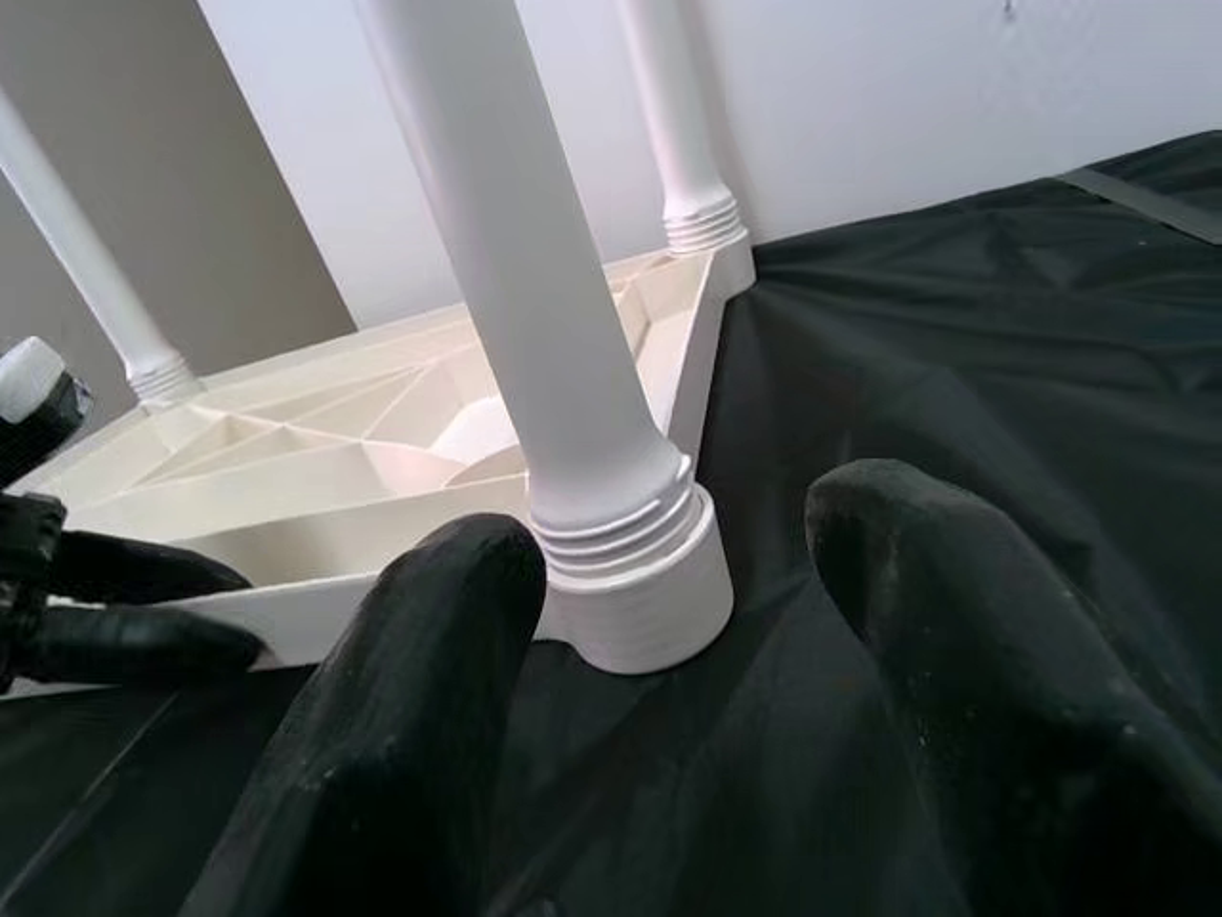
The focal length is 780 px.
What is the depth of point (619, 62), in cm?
51.8
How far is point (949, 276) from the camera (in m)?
0.451
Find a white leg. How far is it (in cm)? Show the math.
Pixel: (159, 373)
Edges: (62, 264), (100, 239)
Size in the image = √((100 - 62)² + (264 - 239)²) = 45 px
Actual size ≈ 3.4 cm
Distance from the camera = focal length · actual size / size in the image = 780 · 3.4 / 45 = 58.9 cm
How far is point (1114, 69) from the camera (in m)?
0.453
